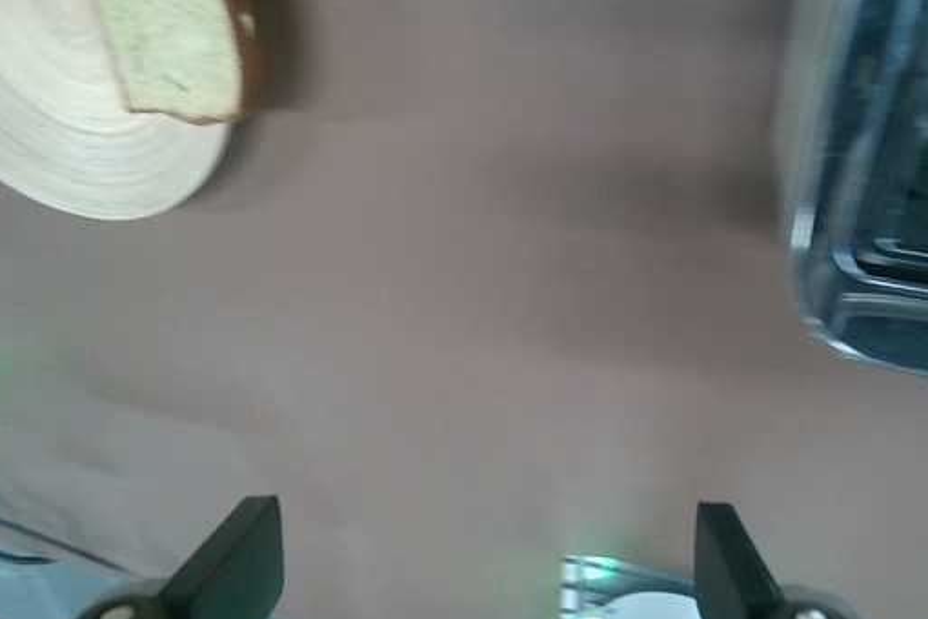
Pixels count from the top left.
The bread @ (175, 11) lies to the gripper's left.
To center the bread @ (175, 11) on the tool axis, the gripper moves 0.206 meters to the left and 0.179 meters up.
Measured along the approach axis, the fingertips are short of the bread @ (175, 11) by 0.281 meters.
